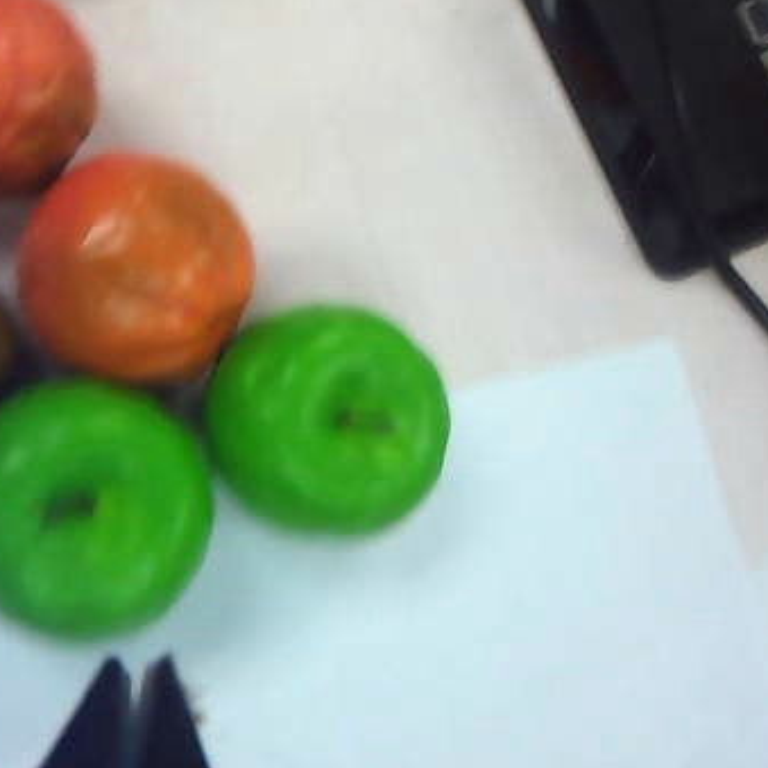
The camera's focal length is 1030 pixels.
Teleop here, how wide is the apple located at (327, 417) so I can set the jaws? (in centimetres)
8 centimetres

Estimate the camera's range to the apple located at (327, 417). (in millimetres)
310 millimetres

